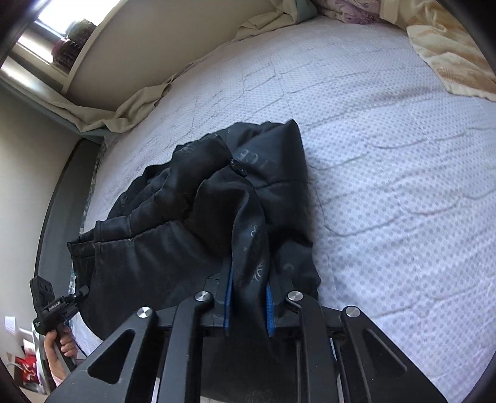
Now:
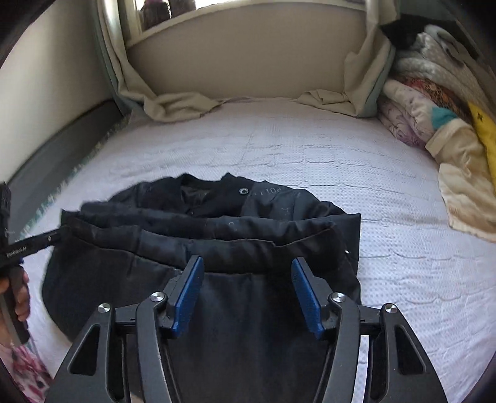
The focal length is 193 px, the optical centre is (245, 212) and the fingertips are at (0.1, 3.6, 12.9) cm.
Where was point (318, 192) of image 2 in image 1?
[263, 116]
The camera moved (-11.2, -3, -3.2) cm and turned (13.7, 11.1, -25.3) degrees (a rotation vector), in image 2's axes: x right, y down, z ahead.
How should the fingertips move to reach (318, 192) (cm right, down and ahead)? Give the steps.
In image 1: (263, 116)
Lens distortion: small
Without the rotation = (263, 116) rotated by (-13.7, -11.1, 25.3) degrees = (253, 175)
Parallax in x = 253 − 318 = -65 px
Pixels from centre = 253 − 245 = 8 px
Depth = (focal length × move right − pixels from centre × move ahead) / parallax = (193 × (-11.2) − 8 × (-3.2)) / (-65) = (-2161.6 − (-25.6)) / (-65) = -2136 / (-65) = 32.9 cm
Right of the camera ≈ 13.2 cm
Down from the camera ≈ -3.6 cm
From the fingertips = (right, down, depth) − fingertips = (13.2, -3.6, 32.9) − (0.1, 3.6, 12.9) = (13.1, -7.2, 20.0) cm
Between the fingers? no
